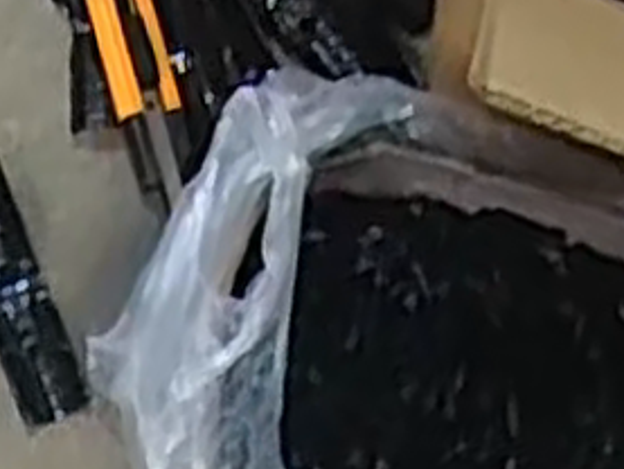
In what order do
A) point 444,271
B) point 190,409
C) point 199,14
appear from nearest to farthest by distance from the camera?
point 190,409 → point 444,271 → point 199,14

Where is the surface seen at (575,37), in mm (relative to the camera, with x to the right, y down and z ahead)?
(94, -71, 592)

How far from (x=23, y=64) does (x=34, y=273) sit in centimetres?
11.2

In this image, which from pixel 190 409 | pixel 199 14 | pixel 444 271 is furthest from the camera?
pixel 199 14

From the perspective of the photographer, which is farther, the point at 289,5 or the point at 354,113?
the point at 289,5

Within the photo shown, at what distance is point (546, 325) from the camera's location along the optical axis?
68.9 cm

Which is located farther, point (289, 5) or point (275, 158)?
point (289, 5)

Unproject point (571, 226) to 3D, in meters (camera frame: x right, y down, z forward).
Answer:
(0.111, -0.003, 0.708)

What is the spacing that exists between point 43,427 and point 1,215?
105mm

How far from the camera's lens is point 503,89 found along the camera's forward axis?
54.5 cm

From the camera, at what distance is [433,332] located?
27.10 inches

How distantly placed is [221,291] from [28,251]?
0.139m

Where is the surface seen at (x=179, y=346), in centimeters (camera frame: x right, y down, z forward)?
(-5.1, 4.3, 61.6)

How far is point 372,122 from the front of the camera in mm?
657

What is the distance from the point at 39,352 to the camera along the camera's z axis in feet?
2.306

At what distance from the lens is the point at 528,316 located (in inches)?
27.15

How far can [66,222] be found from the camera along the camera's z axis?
29.14 inches

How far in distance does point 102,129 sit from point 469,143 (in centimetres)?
18.1

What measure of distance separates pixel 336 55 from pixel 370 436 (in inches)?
7.75

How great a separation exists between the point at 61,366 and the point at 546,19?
0.259 m

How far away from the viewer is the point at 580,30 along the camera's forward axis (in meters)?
0.599

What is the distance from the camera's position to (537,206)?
27.78 inches
